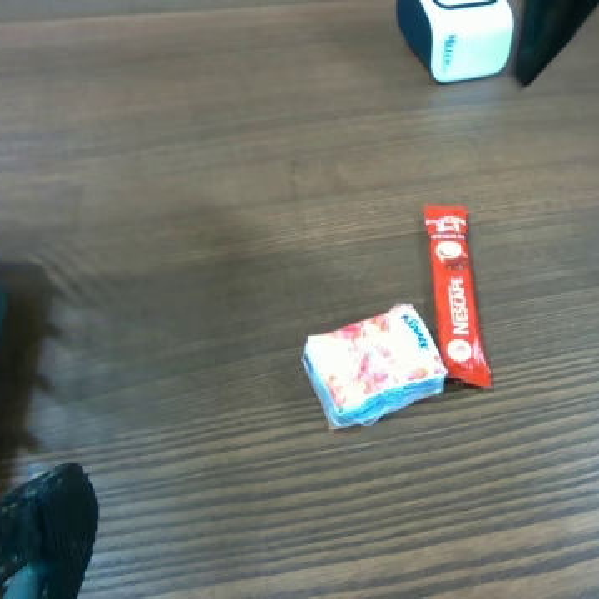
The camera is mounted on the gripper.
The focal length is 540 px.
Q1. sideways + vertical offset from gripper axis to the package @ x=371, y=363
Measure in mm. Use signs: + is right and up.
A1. (-2, -93)

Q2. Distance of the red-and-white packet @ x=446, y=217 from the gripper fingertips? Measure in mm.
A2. 331

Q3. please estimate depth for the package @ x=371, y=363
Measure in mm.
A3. 304

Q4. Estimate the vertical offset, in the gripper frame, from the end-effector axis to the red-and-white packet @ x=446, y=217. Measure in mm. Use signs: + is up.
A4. -50

